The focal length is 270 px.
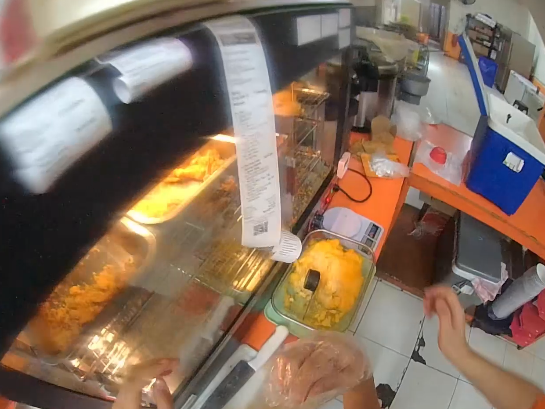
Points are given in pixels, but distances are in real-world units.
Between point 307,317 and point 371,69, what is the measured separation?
0.988m

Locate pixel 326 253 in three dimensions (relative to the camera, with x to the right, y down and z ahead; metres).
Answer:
(0.150, 0.132, 0.730)

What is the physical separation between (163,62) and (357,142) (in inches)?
43.70

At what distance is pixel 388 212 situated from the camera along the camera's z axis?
88.1 cm

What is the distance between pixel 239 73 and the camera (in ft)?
0.733

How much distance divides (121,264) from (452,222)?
1770 millimetres

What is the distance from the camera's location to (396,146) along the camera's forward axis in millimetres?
1062

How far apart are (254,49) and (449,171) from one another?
4.092ft

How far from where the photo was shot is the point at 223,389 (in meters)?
0.512

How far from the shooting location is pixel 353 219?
82.6 cm

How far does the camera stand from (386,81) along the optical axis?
42.52 inches

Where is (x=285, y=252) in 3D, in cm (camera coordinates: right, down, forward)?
(2.0, 7.3, 41.3)

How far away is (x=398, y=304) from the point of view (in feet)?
4.806

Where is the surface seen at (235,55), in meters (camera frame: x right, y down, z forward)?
(-0.030, -0.135, 0.214)

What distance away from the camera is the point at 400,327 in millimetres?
1385

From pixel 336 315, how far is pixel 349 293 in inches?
2.60

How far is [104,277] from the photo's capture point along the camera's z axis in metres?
0.305
